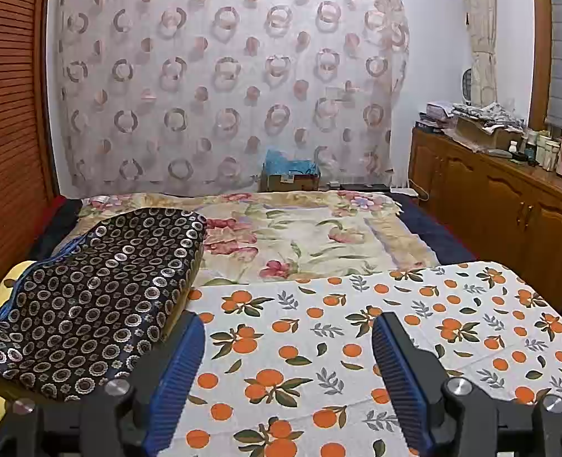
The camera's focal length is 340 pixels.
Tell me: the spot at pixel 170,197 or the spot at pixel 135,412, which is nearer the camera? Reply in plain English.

The spot at pixel 135,412 is closest.

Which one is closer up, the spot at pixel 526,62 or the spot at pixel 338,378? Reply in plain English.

Pretty sure it's the spot at pixel 338,378.

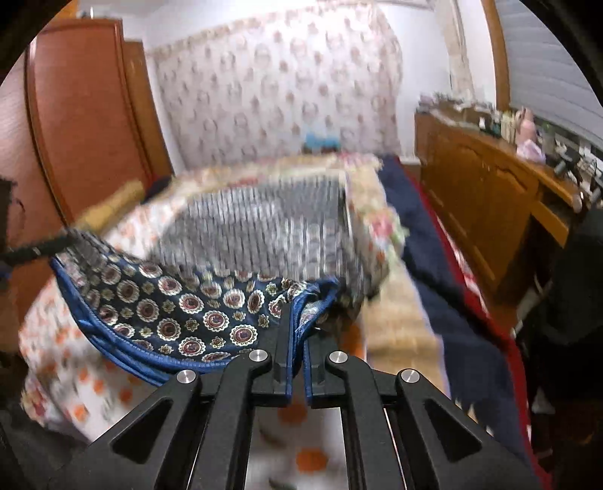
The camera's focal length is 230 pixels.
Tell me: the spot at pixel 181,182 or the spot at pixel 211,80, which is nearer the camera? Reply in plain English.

The spot at pixel 181,182 is closest.

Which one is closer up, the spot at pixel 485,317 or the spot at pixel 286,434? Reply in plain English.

Pretty sure it's the spot at pixel 286,434.

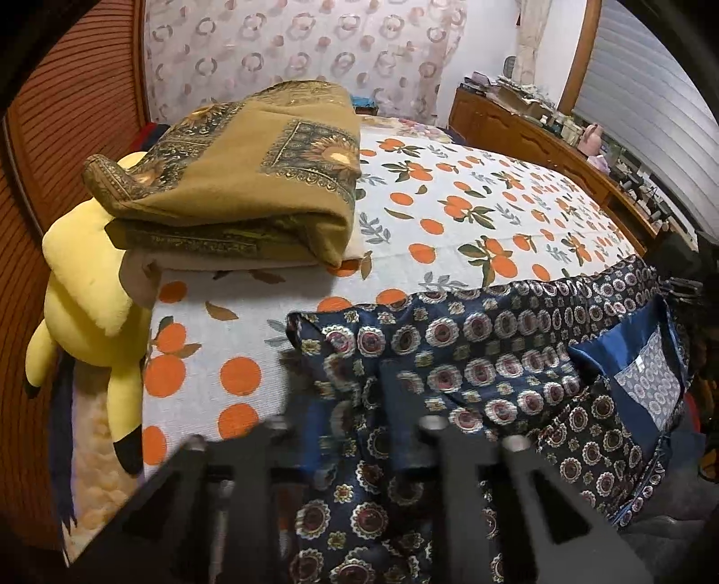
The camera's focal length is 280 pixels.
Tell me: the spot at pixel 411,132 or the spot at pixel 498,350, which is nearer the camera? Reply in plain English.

The spot at pixel 498,350 is closest.

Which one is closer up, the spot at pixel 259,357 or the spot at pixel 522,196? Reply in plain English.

Pretty sure it's the spot at pixel 259,357.

